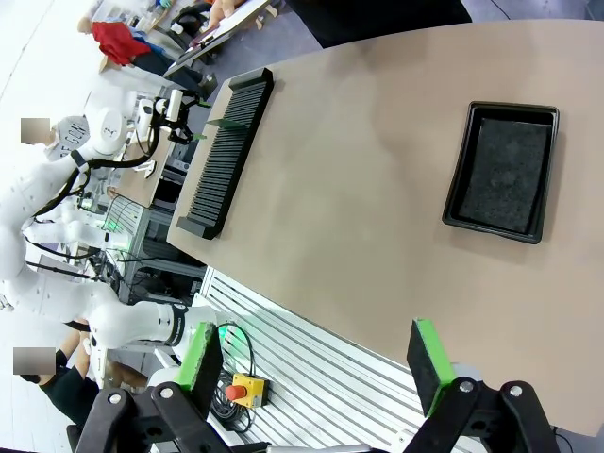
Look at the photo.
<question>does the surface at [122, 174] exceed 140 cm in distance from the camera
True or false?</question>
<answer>true</answer>
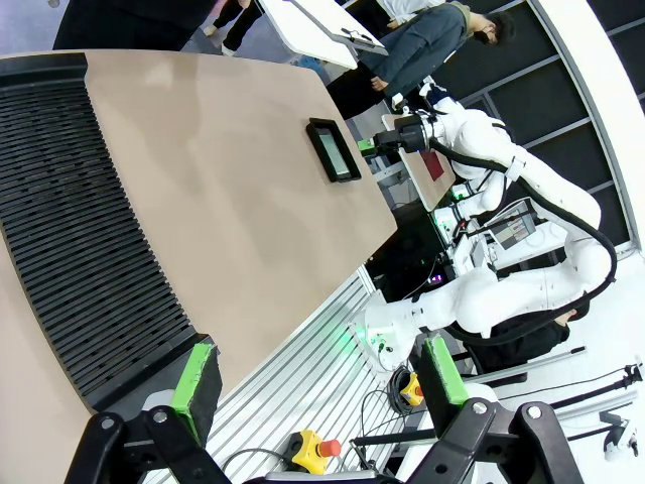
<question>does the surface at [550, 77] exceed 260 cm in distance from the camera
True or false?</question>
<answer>true</answer>
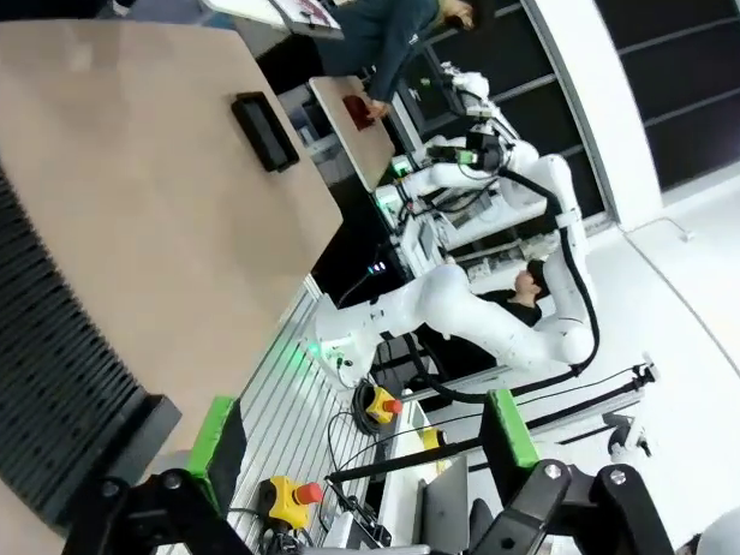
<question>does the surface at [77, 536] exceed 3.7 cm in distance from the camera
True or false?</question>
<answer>true</answer>
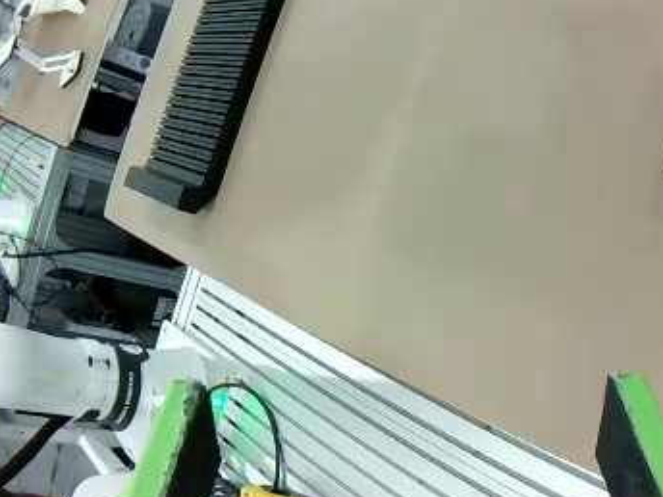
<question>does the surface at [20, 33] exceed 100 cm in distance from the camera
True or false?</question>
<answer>true</answer>
